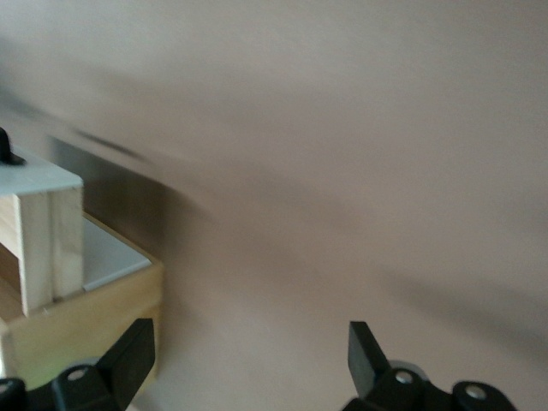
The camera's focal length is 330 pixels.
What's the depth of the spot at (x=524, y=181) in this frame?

23.9 centimeters

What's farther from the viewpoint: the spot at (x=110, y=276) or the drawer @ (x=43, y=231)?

the spot at (x=110, y=276)

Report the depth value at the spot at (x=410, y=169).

28.0 centimeters

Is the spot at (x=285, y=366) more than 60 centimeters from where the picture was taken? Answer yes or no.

no

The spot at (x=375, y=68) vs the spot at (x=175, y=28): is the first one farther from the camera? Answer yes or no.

no

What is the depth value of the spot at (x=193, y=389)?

53.2 centimeters

